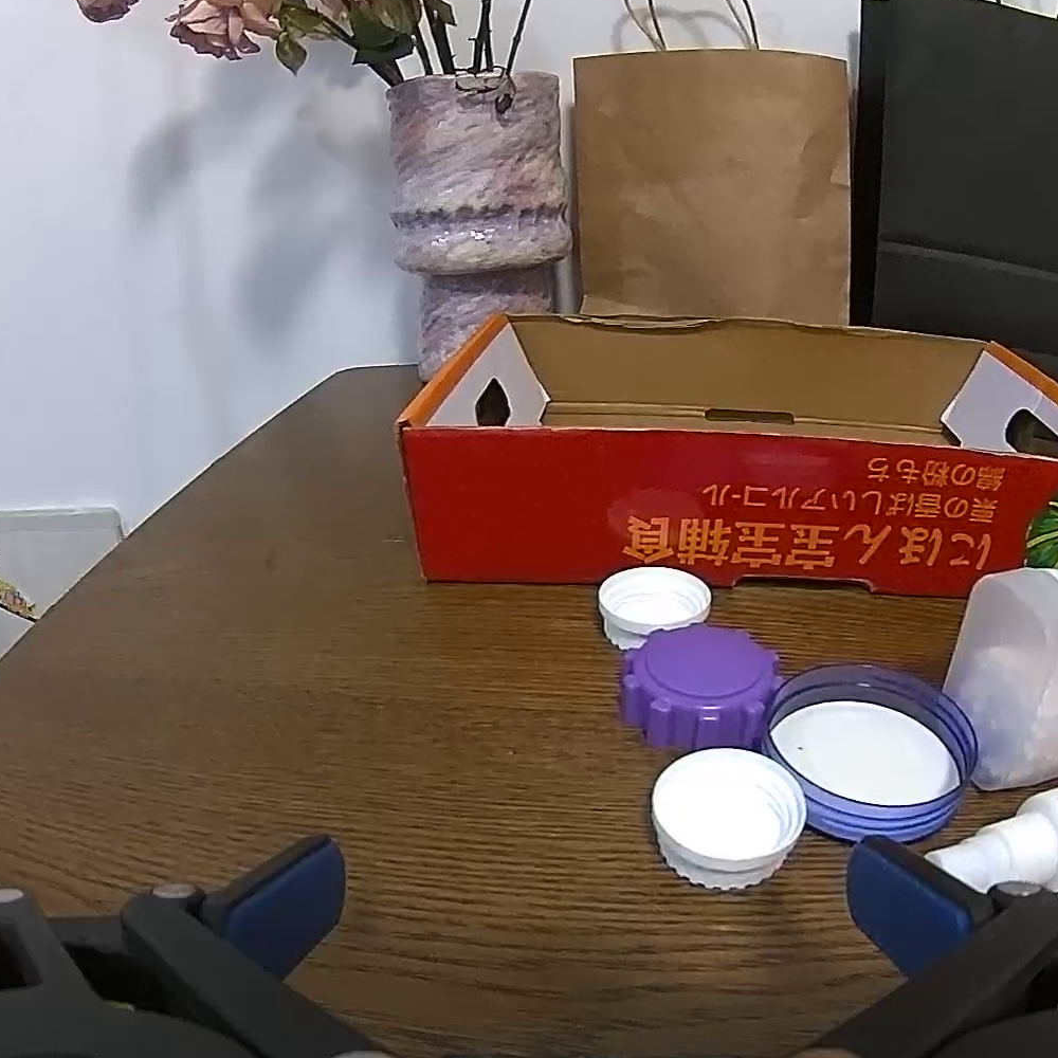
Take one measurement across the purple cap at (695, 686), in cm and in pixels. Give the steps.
Real span ~ 5.0 cm
Edge pixels: (621, 686), (779, 686)
Span in the image = 779 - 621 = 158 px
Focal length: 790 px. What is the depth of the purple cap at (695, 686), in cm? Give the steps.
Distance from the camera = focal length * real span / span in the image = 790 * 5.0 / 158 = 25.0 cm
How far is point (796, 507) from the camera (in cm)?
30.1
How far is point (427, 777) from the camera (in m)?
0.240
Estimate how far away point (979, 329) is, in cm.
48.4
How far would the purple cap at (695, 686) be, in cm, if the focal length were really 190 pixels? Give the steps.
Distance from the camera = focal length * real span / span in the image = 190 * 5.0 / 158 = 6.0 cm
